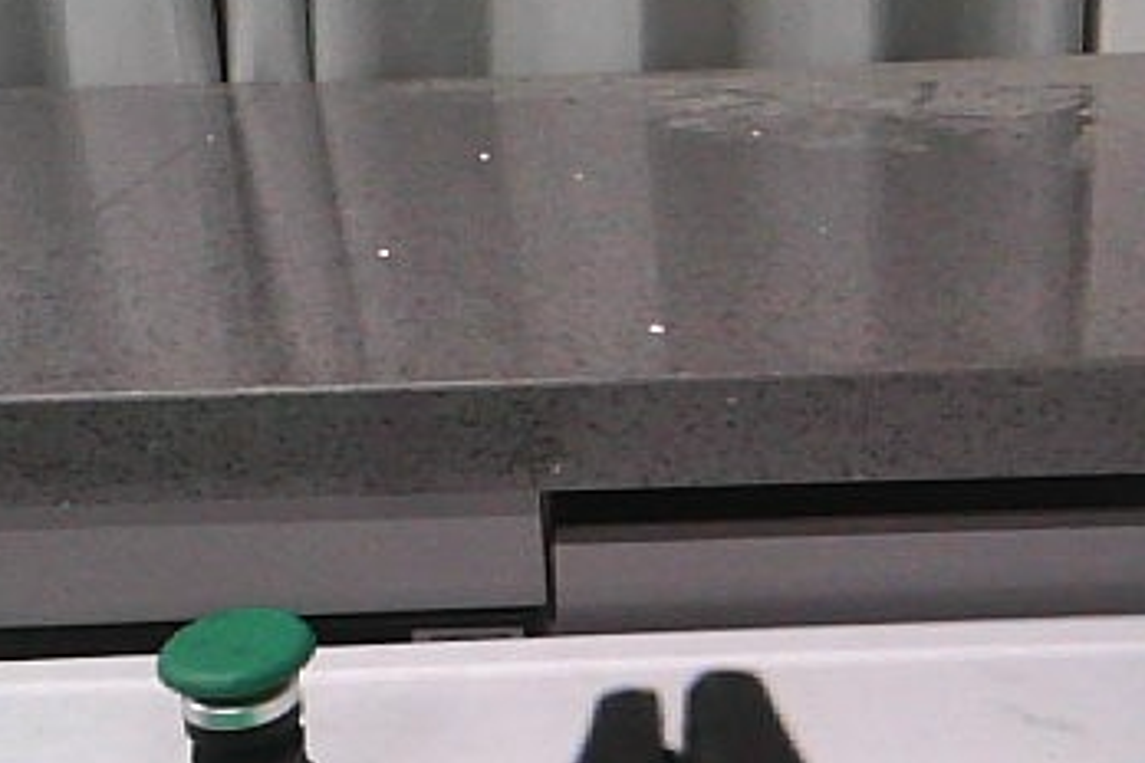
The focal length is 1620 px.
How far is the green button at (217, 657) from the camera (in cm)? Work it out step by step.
Physical size ≈ 3.8 cm
Edges: (159, 657), (307, 657)
Size in pixels = 307 − 159 = 148 px
Distance = focal length × physical size ÷ size in pixels = 1620 × 3.8 ÷ 148 = 41.6 cm
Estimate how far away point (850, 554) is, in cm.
56.4
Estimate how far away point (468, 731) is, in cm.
51.4
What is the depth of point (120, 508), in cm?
54.7
